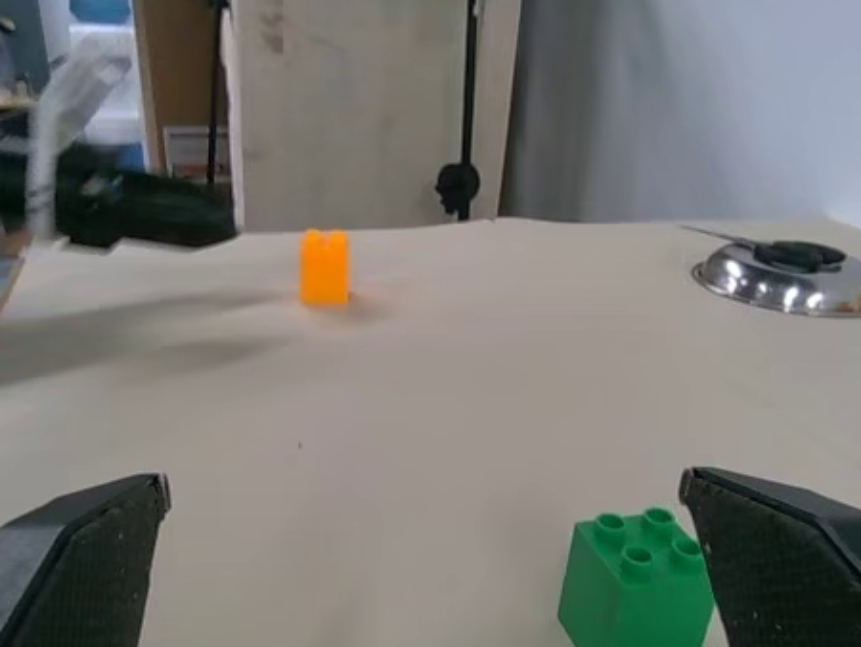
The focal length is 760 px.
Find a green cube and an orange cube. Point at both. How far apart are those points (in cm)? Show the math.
Green cube: at (636, 598), depth ≈ 21.2 cm
Orange cube: at (324, 267), depth ≈ 48.8 cm
Difference across the image ≈ 19.1 cm
Depth difference = 48.8 − 21.2 = 27.6 cm
Total distance = √(difference across the image² + depth difference²) = √(19.1² + 27.6²) = 33.6 cm
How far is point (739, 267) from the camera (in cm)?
58.0
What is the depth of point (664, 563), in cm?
21.6
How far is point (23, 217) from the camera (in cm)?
42.0
